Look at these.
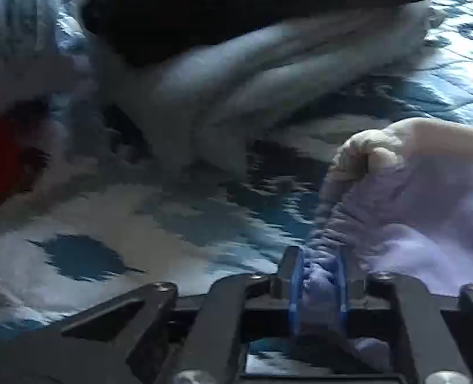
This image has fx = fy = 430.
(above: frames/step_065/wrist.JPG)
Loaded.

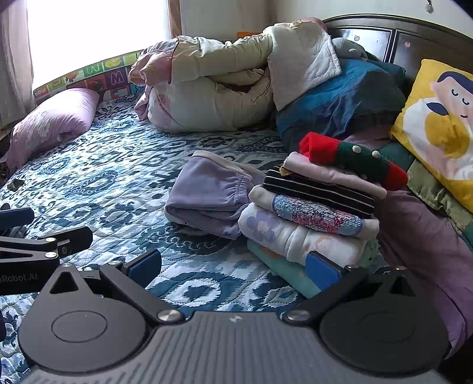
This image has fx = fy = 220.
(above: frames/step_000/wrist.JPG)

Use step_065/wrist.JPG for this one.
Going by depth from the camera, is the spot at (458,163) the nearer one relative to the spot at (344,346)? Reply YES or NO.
NO.
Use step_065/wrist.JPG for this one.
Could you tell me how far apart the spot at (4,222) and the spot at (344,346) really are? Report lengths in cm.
17.2cm.
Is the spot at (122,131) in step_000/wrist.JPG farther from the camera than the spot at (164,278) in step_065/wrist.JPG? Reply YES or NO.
YES.
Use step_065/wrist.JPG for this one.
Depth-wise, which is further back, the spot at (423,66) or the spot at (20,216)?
The spot at (423,66).
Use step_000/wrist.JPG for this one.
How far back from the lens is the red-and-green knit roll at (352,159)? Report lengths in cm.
30.0cm.
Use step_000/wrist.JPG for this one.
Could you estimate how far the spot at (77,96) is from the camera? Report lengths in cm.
109.1cm.
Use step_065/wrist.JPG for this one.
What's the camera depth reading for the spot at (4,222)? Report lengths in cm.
19.9cm.
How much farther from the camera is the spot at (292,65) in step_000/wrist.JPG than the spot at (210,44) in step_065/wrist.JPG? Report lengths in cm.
47.1cm.
